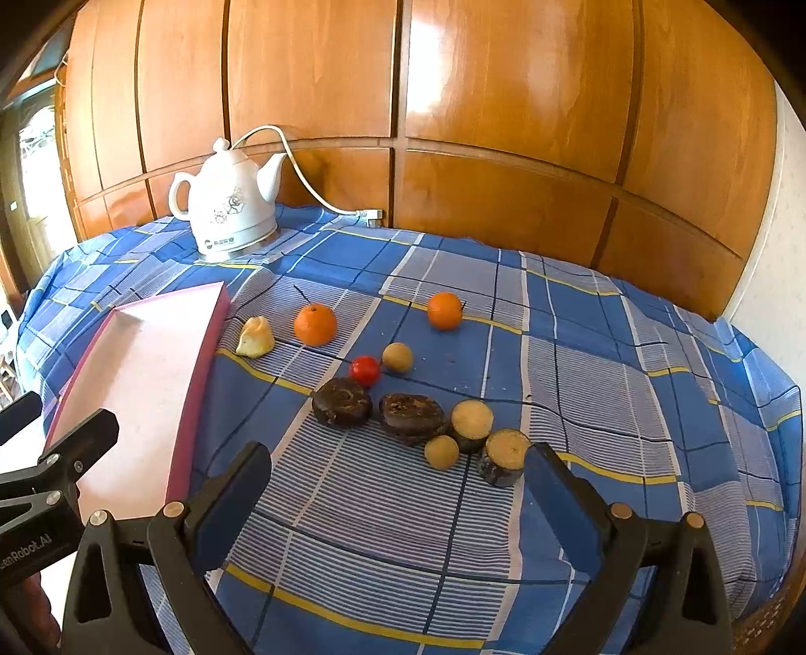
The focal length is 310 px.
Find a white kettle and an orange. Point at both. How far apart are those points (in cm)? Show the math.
White kettle: at (230, 198), depth: about 37.1 cm
Orange: at (315, 324), depth: about 27.6 cm
Difference in the image plane: about 26.5 cm
Depth difference = 37.1 - 27.6 = 9.5 cm
Distance = sqrt(difference in the image plane^2 + depth difference^2) = sqrt(26.5^2 + 9.5^2) = 28.2 cm
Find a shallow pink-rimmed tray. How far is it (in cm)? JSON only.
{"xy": [144, 367], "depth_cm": 25.2}
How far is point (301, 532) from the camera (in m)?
0.163
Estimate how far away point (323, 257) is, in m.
0.417
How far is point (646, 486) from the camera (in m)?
0.183
